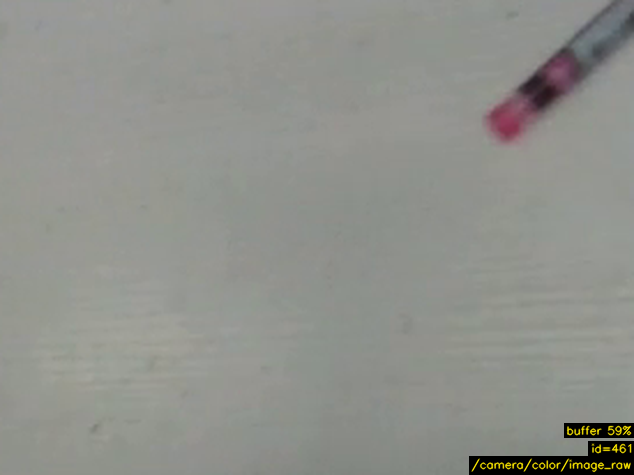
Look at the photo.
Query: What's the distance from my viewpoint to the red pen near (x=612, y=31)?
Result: About 0.256 m
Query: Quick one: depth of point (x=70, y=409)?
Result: About 0.279 m
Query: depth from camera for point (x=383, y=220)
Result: About 0.267 m
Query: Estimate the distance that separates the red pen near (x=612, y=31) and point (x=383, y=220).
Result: About 0.080 m
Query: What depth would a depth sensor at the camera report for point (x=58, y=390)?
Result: About 0.281 m
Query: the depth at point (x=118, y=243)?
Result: About 0.285 m
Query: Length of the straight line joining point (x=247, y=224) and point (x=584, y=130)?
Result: About 0.100 m
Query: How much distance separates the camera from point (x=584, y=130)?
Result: About 0.258 m
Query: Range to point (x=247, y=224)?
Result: About 0.276 m
